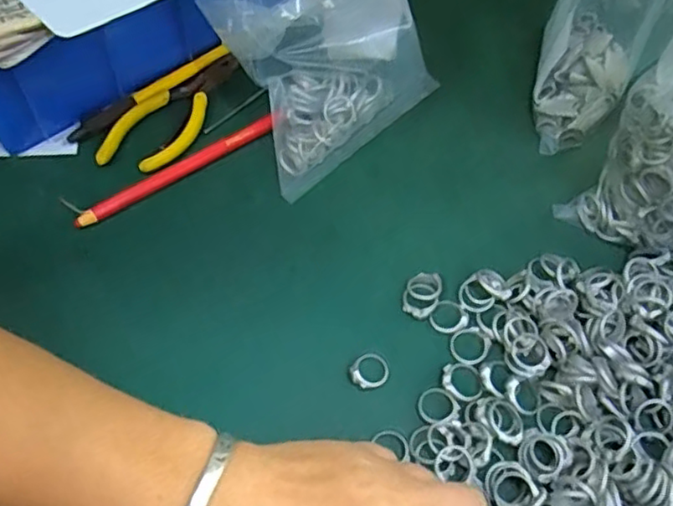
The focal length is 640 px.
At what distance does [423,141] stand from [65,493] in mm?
305

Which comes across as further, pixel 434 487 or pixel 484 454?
pixel 484 454

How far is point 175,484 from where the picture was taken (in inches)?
9.14

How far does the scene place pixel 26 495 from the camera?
23.3 centimetres

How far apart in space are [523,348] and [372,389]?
86mm

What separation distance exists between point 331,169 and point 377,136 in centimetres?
4.3

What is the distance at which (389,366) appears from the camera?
0.348 metres

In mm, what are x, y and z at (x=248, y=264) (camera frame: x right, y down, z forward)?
(-52, 7, 378)

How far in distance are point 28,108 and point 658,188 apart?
37.3cm

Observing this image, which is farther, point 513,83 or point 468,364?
point 513,83

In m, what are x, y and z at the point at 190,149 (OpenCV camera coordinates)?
(-0.094, -0.066, 0.411)

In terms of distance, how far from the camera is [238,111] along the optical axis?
0.431m

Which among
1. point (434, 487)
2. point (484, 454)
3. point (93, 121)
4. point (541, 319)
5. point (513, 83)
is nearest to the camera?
point (434, 487)

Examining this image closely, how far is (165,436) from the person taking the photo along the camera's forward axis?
9.64 inches

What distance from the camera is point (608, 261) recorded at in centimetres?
39.1

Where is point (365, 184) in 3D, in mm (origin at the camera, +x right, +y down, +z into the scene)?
(19, -44, 412)

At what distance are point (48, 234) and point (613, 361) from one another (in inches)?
12.89

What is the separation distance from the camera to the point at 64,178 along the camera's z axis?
0.394 metres

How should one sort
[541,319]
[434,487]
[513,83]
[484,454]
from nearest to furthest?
1. [434,487]
2. [484,454]
3. [541,319]
4. [513,83]

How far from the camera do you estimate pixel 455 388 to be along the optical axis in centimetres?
34.1

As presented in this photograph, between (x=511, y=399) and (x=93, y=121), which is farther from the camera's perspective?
(x=93, y=121)

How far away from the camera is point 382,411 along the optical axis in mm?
334

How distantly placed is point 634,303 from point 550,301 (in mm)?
43
